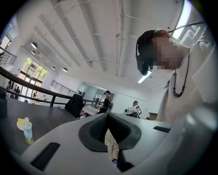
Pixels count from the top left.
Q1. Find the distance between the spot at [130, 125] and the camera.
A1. 5.9 cm

